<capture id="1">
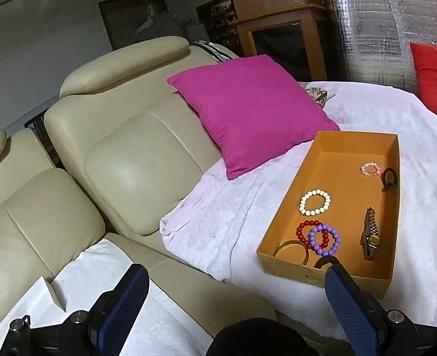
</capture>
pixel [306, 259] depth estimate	14 inches
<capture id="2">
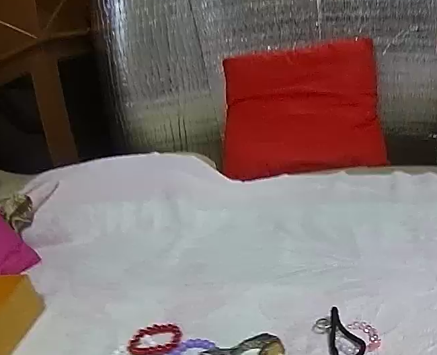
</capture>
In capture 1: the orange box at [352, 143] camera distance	20 inches
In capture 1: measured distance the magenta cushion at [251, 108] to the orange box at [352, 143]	11 inches
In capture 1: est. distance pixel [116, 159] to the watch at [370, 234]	24 inches
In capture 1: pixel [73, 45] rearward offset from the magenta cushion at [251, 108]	96 inches
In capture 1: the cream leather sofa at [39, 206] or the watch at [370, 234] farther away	the cream leather sofa
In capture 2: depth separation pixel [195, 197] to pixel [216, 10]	14 inches
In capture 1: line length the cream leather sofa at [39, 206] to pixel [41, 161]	8 inches
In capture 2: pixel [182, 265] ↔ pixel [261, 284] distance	6 inches
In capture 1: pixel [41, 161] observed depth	25 inches
